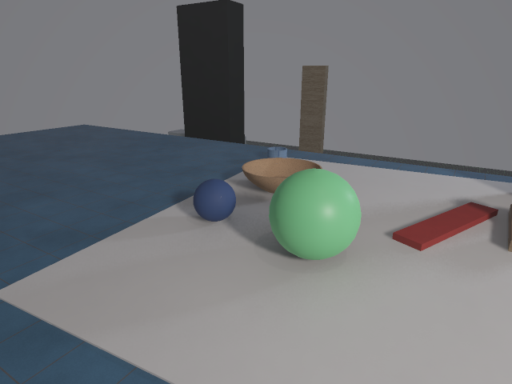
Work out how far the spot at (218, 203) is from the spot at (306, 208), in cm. 10 centimeters
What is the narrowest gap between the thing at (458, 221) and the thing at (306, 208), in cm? 5 centimeters
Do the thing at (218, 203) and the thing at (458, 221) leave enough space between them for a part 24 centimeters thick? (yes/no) no
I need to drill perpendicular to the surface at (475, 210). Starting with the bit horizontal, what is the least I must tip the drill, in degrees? 90°
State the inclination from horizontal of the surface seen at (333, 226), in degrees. 81°
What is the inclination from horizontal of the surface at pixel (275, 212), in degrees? 78°
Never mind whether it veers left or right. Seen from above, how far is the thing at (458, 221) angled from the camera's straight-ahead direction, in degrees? 56°
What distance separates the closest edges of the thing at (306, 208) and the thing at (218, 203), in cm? 5 centimeters
